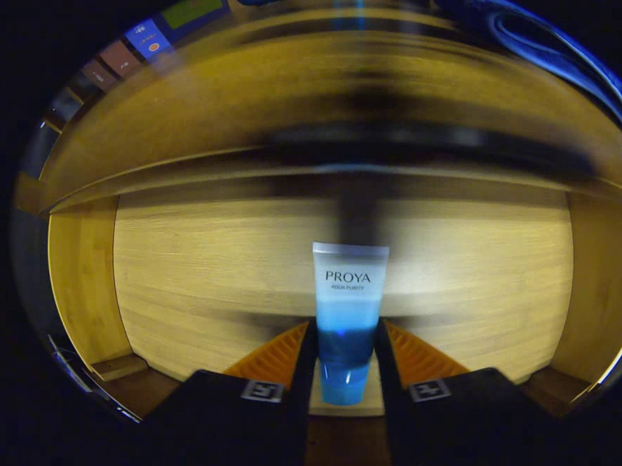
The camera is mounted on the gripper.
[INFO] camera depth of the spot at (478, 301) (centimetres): 10.8
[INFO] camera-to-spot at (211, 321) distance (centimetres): 14.1
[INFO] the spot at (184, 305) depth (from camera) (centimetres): 14.6
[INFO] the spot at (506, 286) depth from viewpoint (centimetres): 10.3
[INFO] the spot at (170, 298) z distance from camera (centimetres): 14.9
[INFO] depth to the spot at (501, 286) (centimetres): 10.4
